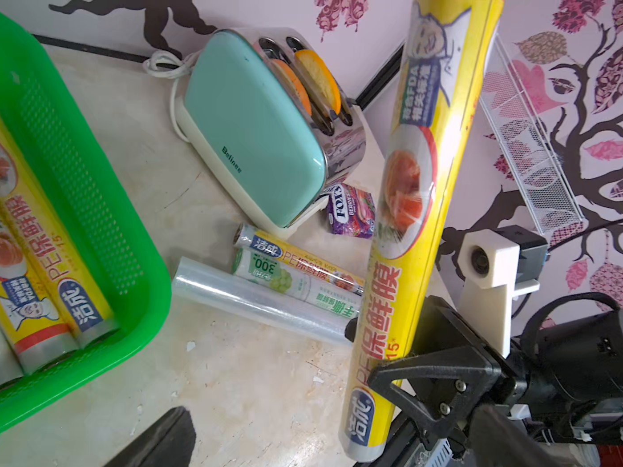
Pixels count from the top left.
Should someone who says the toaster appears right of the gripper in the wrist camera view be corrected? yes
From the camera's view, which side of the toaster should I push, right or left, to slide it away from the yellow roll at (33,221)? left
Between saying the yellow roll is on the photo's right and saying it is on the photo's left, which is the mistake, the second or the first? the first
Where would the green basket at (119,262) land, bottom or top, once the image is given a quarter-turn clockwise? top
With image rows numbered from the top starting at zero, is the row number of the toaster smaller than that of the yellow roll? yes
